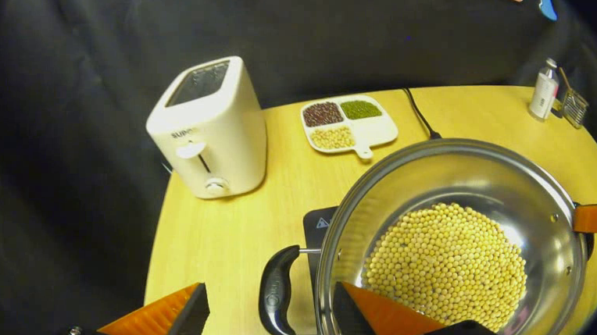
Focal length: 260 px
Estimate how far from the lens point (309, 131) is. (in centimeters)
42.9 cm.
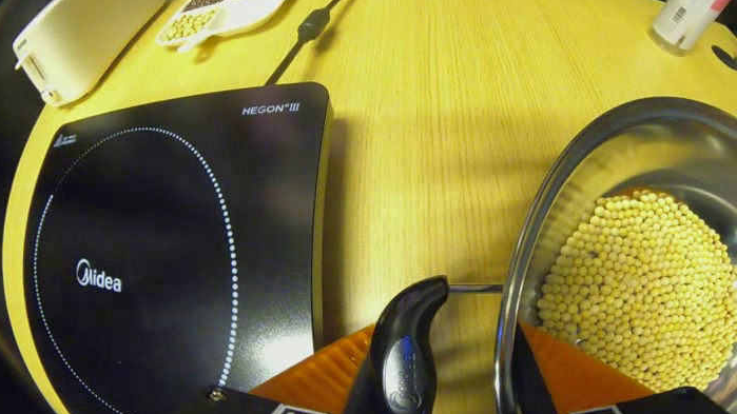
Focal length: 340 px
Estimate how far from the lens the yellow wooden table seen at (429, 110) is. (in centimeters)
21.6 cm.
